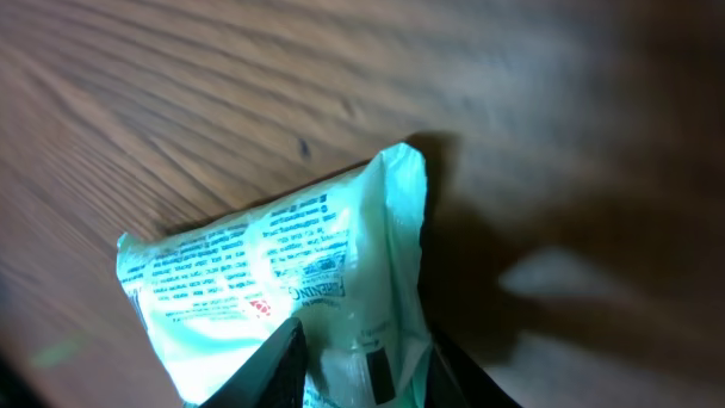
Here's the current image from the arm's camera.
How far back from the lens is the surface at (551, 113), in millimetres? 72 mm.
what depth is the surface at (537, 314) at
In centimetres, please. Roughly 8.8 cm.
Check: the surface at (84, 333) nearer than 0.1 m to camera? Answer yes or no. No.
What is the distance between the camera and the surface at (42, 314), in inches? It's 11.0 in away.
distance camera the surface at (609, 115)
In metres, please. The camera is 0.068 m from the surface at (609, 115).
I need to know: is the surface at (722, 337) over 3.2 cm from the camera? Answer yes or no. Yes.
